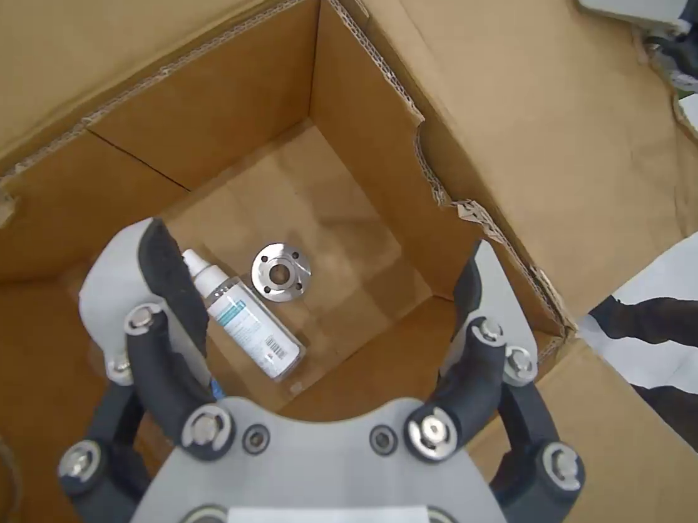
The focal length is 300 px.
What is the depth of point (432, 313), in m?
0.278
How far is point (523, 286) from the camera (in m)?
0.164
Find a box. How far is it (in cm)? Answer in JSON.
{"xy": [247, 146], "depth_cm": 27.8}
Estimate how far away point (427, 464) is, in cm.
5.2
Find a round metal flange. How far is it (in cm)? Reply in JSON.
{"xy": [280, 271], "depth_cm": 28.8}
